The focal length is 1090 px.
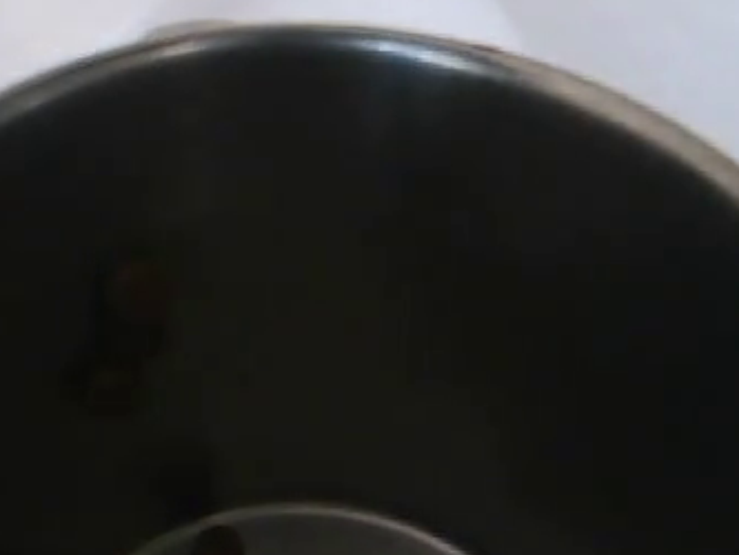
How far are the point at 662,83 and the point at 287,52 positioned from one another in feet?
1.180

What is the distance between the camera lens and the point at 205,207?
0.121 m

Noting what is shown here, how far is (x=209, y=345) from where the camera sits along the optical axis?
0.434ft

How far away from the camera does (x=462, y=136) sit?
112mm

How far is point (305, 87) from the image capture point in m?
0.112

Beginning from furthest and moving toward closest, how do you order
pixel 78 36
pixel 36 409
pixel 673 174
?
pixel 78 36 > pixel 36 409 > pixel 673 174

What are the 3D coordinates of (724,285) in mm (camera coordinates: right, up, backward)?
(31, 0, -101)

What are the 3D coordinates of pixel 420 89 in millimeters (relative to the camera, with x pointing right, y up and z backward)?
(5, 19, -111)

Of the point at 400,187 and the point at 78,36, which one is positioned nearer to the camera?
the point at 400,187

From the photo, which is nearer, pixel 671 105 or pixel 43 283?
pixel 43 283

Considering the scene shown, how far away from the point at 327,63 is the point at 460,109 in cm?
1.4

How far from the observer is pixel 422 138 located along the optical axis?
11.3cm

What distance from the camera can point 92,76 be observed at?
0.356 feet

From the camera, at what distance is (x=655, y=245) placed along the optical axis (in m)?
0.107

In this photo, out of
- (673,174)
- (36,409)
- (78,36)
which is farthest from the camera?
(78,36)

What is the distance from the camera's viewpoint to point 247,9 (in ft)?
1.457

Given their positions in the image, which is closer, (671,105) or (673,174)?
(673,174)

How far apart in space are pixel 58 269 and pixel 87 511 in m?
0.034

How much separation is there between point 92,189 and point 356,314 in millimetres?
34

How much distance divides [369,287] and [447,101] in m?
0.026

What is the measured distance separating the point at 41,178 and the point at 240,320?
31 millimetres

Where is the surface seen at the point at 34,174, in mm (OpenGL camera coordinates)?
(-35, 11, -111)

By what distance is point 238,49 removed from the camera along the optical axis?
11.1cm
